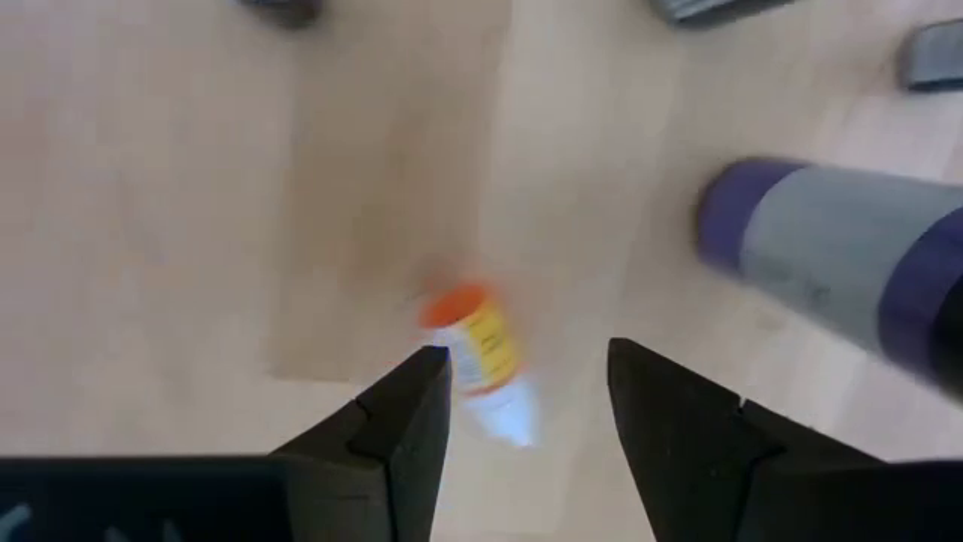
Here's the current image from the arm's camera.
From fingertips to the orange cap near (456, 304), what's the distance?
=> Roughly 23 mm.
